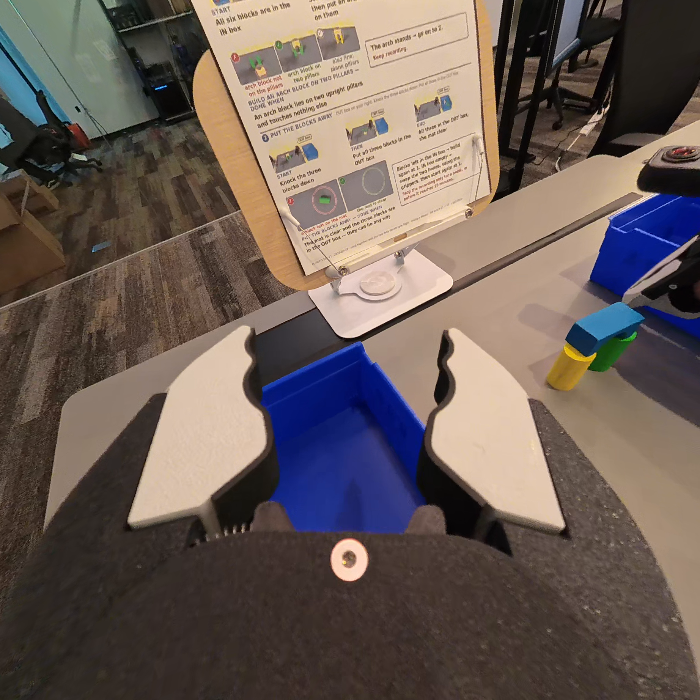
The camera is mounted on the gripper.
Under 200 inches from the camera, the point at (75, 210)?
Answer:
yes
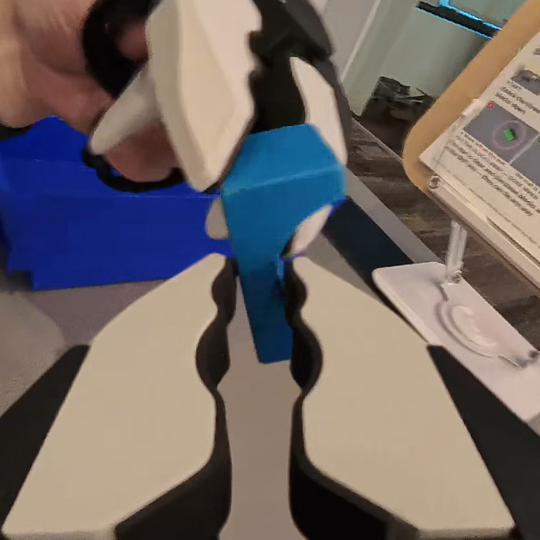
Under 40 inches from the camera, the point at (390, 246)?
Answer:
yes
